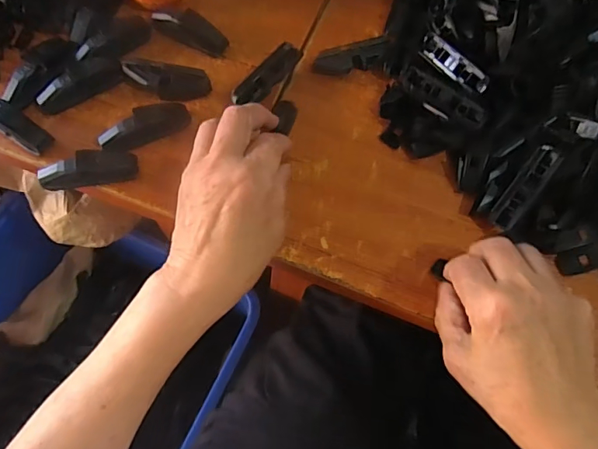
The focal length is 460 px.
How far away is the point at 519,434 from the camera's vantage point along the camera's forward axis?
0.270 m

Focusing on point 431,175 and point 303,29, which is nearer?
point 431,175

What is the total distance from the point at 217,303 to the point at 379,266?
0.429 feet

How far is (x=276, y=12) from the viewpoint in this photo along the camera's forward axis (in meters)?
0.448

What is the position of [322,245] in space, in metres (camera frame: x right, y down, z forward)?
(0.019, 0.016, 0.363)

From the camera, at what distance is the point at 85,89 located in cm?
38.8

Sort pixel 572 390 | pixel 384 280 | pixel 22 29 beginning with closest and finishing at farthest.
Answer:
1. pixel 572 390
2. pixel 384 280
3. pixel 22 29

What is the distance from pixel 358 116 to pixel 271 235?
0.493 feet

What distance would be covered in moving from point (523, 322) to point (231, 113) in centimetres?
22.5

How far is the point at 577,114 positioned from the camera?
0.372 metres

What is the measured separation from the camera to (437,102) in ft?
1.264

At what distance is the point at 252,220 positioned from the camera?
0.985 ft

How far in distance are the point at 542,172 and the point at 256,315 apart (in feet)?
1.315

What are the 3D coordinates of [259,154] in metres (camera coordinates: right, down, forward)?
(-0.026, -0.046, 0.309)

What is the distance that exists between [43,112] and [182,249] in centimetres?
19.2

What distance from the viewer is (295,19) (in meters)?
0.446

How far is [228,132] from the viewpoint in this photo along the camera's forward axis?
30.9 cm

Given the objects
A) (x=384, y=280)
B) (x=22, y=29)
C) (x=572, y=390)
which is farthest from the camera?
(x=22, y=29)

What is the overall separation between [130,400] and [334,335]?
7.42 inches

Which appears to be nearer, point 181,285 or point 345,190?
point 181,285

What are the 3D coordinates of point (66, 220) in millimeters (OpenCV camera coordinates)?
(-272, -5, 540)

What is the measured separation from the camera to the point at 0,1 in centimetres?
40.7
